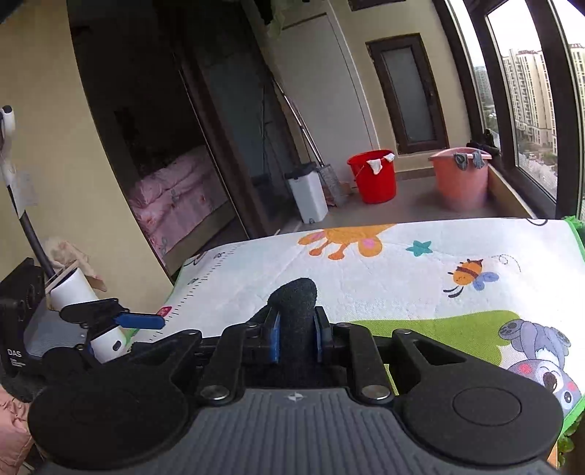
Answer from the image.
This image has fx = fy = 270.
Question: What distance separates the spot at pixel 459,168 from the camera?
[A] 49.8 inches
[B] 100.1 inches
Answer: [A]

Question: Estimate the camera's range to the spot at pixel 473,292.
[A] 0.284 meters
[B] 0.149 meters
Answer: [A]

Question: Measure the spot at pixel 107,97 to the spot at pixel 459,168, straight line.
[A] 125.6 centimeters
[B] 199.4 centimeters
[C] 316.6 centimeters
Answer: [C]

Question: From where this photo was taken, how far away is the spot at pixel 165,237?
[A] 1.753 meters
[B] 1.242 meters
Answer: [A]

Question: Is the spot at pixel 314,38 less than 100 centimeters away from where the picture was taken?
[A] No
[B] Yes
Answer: [A]

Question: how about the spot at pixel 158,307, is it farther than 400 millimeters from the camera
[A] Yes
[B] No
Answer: [A]

